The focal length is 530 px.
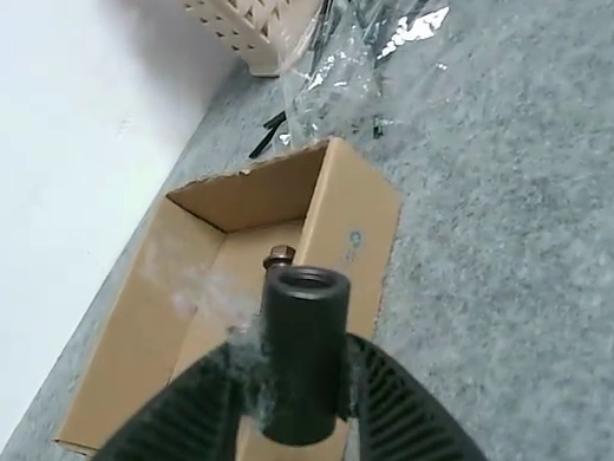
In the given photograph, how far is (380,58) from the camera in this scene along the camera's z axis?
0.316 meters

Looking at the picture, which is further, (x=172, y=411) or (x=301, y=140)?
(x=301, y=140)

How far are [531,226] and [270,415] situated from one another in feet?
0.422

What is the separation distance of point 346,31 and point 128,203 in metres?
0.250

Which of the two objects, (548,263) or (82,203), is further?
(82,203)

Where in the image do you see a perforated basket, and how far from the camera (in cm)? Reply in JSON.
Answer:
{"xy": [236, 2], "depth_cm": 37.9}

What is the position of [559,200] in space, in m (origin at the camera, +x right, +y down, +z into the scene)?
(0.092, -0.011, 0.193)

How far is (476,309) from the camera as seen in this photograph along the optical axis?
0.638ft

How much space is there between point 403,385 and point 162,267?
0.774 feet

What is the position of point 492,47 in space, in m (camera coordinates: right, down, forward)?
(0.091, -0.089, 0.260)

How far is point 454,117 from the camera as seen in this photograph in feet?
0.838

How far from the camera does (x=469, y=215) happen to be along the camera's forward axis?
0.219 m

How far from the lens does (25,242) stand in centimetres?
42.8

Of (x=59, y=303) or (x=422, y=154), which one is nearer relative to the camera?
(x=422, y=154)

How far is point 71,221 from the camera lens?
0.447 meters

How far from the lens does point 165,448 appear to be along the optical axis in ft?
0.291

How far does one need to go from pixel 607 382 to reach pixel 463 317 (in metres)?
0.055

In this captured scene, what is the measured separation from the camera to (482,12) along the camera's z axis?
10.99 inches
